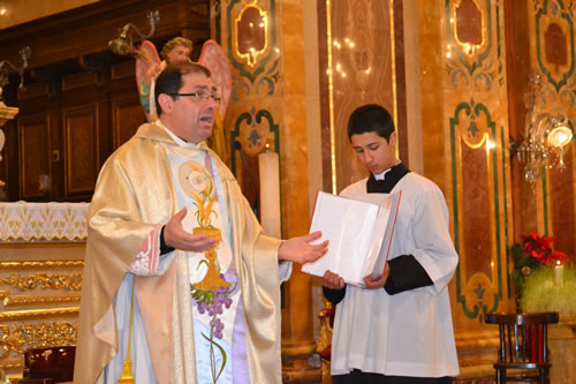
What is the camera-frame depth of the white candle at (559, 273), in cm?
735.9
